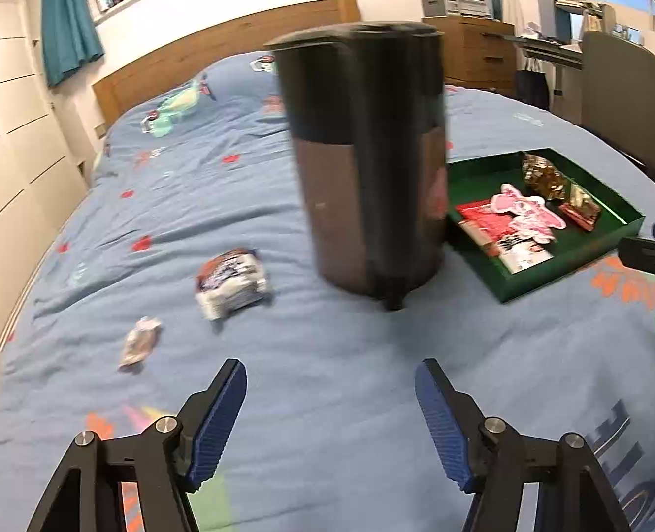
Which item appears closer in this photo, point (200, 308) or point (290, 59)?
point (290, 59)

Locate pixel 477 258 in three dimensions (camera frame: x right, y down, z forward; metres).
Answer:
(0.145, -0.009, 0.266)

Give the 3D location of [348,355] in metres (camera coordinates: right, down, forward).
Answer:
(0.017, 0.072, 0.238)

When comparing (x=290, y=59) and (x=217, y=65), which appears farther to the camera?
(x=217, y=65)

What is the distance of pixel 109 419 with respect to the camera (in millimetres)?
218

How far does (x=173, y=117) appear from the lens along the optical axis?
101.8 centimetres

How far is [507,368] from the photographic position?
19.6 cm

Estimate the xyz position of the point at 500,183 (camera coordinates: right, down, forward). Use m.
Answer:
(0.253, -0.125, 0.382)

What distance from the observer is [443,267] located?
0.958 feet

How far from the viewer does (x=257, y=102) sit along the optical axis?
0.991m

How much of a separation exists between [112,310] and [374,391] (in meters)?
0.348

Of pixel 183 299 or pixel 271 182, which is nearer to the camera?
pixel 183 299

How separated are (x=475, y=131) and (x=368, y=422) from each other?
59.3 centimetres

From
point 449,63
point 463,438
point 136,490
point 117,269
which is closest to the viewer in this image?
point 463,438

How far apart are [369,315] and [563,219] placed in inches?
11.56

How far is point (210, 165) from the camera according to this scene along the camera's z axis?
62.0 centimetres

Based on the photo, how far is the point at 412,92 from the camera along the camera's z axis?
4.51 inches

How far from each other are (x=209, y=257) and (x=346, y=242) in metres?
0.204

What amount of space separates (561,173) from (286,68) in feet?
1.573

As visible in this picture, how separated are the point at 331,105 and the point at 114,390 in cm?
33.2

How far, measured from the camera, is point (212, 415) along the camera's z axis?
0.248 feet

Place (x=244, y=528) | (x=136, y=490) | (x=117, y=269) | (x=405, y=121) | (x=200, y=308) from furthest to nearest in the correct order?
(x=117, y=269) > (x=200, y=308) > (x=136, y=490) > (x=244, y=528) > (x=405, y=121)

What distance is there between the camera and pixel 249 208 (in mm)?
424
